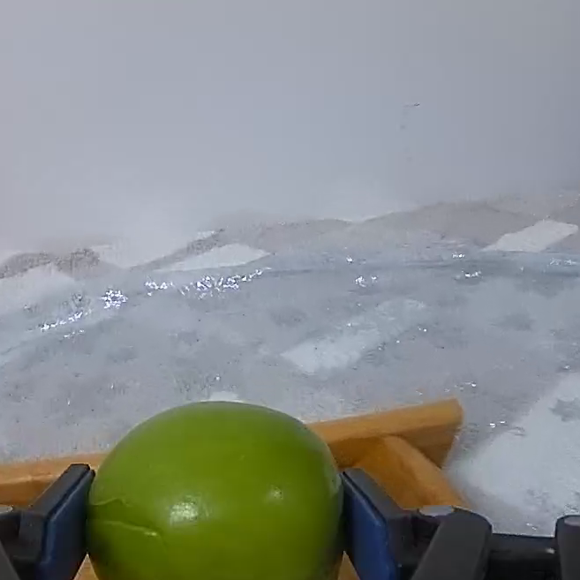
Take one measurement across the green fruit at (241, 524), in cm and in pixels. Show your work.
Real size ≈ 4.9 cm
Edges: (86, 524), (342, 524)
Size in pixels = 342 − 86 = 256 px
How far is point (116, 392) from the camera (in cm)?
33.1
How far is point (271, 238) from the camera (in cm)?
49.9
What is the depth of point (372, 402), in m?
0.282
